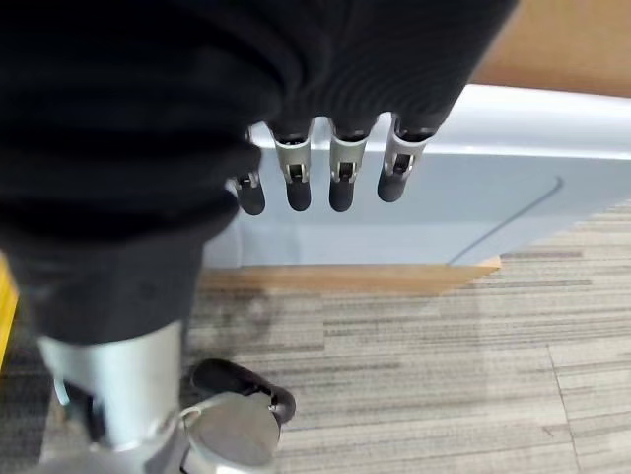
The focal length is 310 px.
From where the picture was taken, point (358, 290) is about 63 cm away.
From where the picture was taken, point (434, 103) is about 9 cm away.
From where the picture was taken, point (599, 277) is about 73 cm away.
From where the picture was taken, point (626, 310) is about 72 cm away.
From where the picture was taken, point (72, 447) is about 49 cm away.
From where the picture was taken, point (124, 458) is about 14 cm away.
